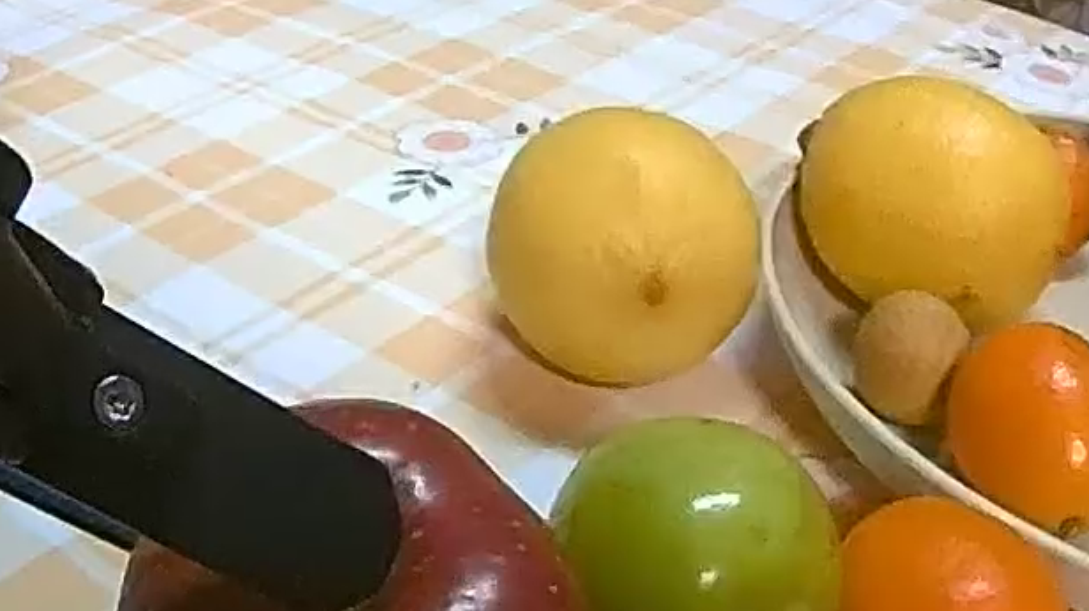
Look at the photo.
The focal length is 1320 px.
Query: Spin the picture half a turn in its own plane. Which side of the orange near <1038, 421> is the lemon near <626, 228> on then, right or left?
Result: right
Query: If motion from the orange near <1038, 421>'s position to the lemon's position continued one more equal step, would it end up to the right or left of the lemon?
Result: left
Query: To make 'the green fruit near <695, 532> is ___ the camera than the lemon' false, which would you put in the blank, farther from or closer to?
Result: farther from
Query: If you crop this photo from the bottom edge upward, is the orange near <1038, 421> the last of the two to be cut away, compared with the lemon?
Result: no
